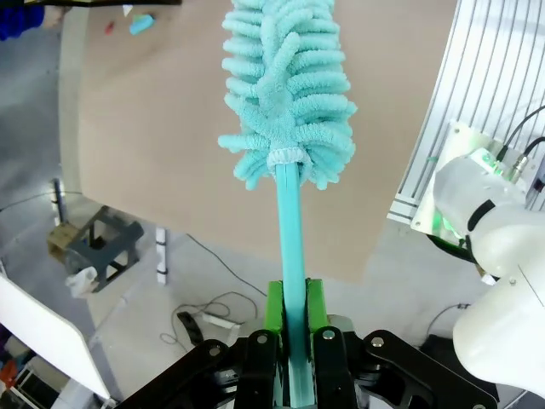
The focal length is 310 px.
> Less than 5 cm from the camera: is that where the fluffy duster at (285, 85) is? Answer yes or no.
no
> Is it the case that the point at (106, 175) is closer to the camera than the point at (451, 70)? Answer yes or no.
no
> How far is the point at (256, 56) from me, looking through this camera? Report lengths in centimetres. Use a full sentence.
From where the picture was taken, the point at (256, 56) is about 12.9 cm away.
> Now determine: the point at (72, 141) or the point at (513, 320), which is farther from the camera? Use a full sentence.
In terms of distance to the camera, between the point at (72, 141) and the point at (513, 320) the larger belongs to the point at (72, 141).
> Work out how far the point at (231, 285) is from the camera's viewpoint. Report lengths in centimetres. Use a full sentence.
The distance from the camera to the point at (231, 285) is 177.4 cm.
> Give me the depth of the point at (479, 21). Report lengths in centimetres. Use a full sentence.
From the viewpoint of this photo, the point at (479, 21) is 41.2 cm away.
> Estimate the true distance between the fluffy duster at (285, 85) and the point at (479, 21). Report lengths in centimetres. Use a full sentence.
The real-world distance between the fluffy duster at (285, 85) and the point at (479, 21) is approximately 56.6 cm.
> Based on this photo, what's the distance between the point at (513, 320) and the point at (256, 56)? Report lengths in centimetres. Reply in plain English.
Straight-line distance, the point at (513, 320) to the point at (256, 56): 36.2 cm.
